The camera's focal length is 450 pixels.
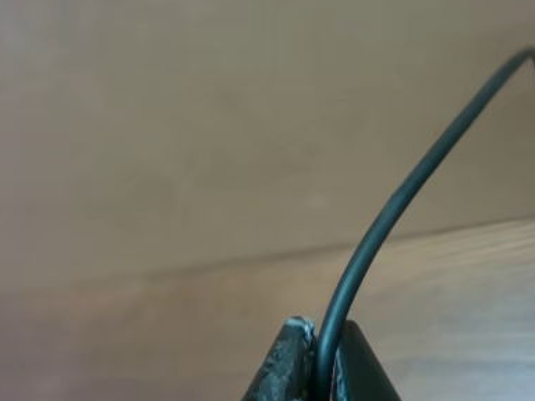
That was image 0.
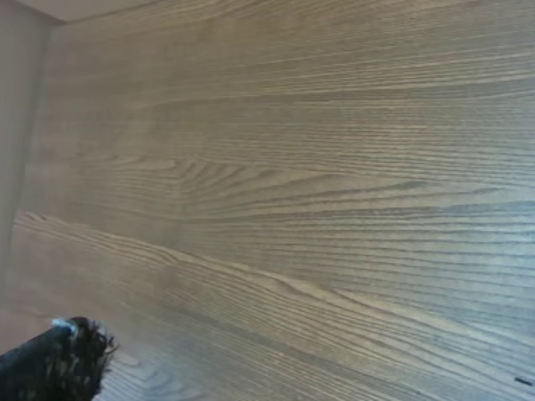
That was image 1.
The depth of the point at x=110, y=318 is 72.9 centimetres.
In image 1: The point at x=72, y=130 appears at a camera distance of 87.2 centimetres.
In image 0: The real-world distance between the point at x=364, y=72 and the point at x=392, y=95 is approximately 3.6 centimetres.
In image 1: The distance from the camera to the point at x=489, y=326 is 36.7 centimetres.
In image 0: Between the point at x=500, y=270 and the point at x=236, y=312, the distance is 36.8 centimetres.
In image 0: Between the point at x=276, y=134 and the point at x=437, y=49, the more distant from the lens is the point at x=276, y=134.
